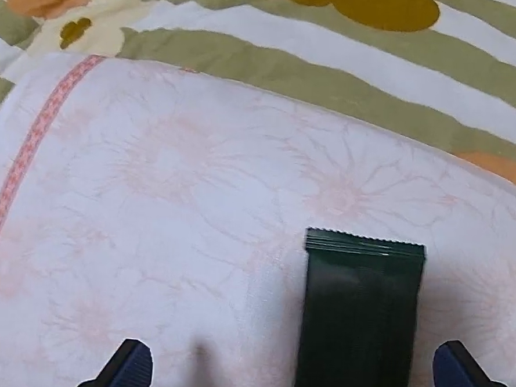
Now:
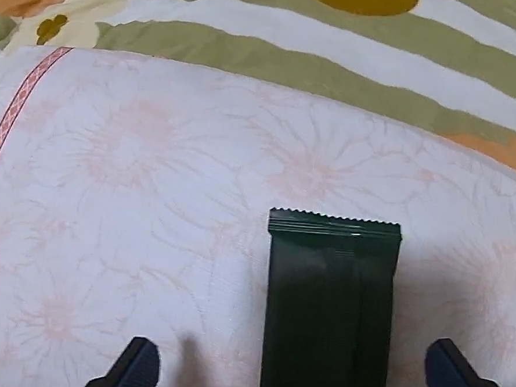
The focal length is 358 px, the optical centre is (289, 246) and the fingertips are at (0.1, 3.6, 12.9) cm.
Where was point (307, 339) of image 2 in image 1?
[338, 349]
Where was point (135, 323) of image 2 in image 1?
[174, 331]
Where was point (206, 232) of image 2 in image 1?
[245, 246]
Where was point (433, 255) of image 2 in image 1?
[453, 275]
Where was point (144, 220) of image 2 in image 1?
[184, 233]
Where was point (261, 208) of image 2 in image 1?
[297, 226]
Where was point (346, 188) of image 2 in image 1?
[377, 210]
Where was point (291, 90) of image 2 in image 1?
[325, 112]
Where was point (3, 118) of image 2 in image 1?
[35, 123]
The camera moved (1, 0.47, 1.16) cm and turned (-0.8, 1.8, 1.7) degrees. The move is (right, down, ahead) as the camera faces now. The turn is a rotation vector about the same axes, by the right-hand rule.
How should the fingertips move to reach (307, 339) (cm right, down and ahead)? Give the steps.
Match in image 1: (338, 349)
Lens distortion: too large to triangulate
Depth by eye ~ 13.1 cm
Right of the camera = (x - centre x) * depth / focal length = (307 - 289) * 13.1 / 358 = 0.7 cm
Down from the camera = (y - centre y) * depth / focal length = (339 - 246) * 13.1 / 358 = 3.4 cm
Offset = (right, down, depth) - fingertips = (0.7, 3.4, 13.1) - (0.1, 3.6, 12.9) = (0.6, -0.2, 0.2) cm
Between the fingers? yes
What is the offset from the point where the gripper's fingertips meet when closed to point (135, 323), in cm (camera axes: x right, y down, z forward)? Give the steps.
Match in image 1: (174, 331)
Lens distortion: too large to triangulate
Depth by eye ~ 14.4 cm
Right of the camera ~ -6.7 cm
Down from the camera ~ 3.4 cm
Offset = (right, down, depth) - fingertips = (-6.7, 3.4, 14.4) - (0.1, 3.6, 12.9) = (-6.8, -0.2, 1.5) cm
Between the fingers? no
